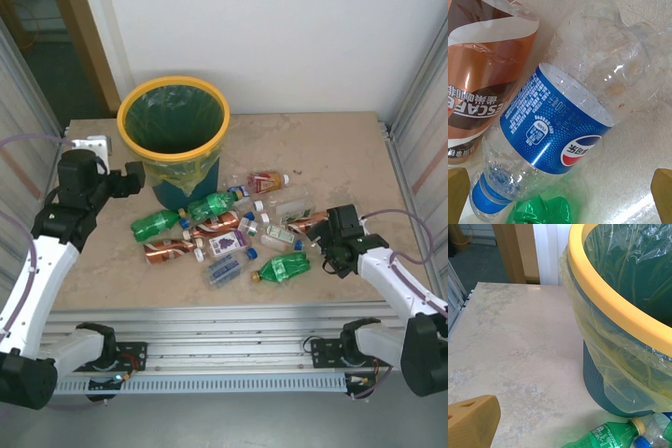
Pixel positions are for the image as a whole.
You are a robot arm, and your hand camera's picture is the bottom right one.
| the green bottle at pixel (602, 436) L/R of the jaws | right |
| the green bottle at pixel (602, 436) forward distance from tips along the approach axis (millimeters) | 124 |
